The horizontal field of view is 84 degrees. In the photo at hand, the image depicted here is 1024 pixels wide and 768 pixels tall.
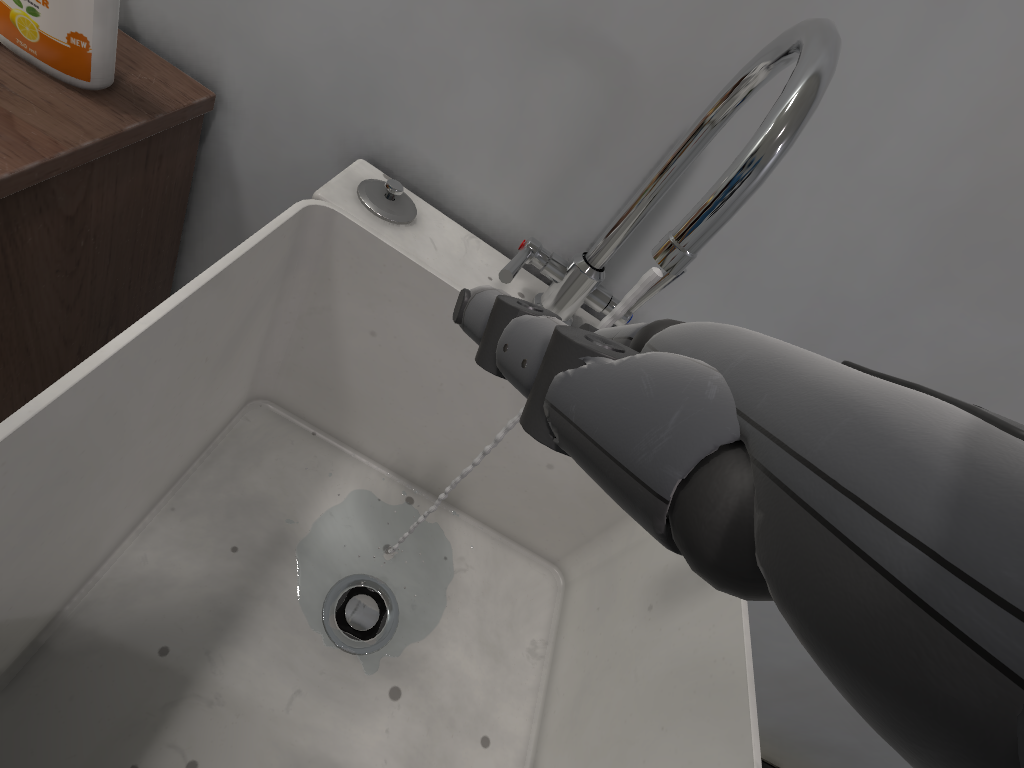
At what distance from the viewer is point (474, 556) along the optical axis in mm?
785

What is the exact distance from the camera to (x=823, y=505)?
0.065m

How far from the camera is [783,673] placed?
1148mm

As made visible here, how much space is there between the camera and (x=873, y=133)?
536mm

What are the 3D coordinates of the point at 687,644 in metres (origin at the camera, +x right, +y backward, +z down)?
(0.174, -0.567, 0.258)

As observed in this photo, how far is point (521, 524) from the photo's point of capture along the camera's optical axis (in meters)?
0.803

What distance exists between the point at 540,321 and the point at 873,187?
581 mm

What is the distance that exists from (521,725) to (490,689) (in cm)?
5.5

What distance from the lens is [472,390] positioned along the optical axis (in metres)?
0.677

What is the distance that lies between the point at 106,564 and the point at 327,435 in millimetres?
280

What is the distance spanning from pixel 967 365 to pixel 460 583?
662 millimetres

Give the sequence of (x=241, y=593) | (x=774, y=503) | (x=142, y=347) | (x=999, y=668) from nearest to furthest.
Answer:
(x=999, y=668) → (x=774, y=503) → (x=142, y=347) → (x=241, y=593)

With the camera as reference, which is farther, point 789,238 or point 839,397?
point 789,238

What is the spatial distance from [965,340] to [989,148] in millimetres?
215

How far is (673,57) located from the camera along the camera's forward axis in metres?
0.535

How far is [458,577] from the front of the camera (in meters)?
0.753

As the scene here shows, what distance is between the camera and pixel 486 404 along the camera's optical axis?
0.686 m

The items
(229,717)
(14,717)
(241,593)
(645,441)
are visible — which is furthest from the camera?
(241,593)

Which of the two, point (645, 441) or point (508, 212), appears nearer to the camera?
point (645, 441)

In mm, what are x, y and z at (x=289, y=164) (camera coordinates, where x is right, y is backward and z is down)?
(-271, -696, -267)

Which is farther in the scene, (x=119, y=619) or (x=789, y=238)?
(x=789, y=238)

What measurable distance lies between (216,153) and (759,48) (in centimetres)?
62.2

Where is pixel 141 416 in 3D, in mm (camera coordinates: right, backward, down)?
(-298, -460, 26)
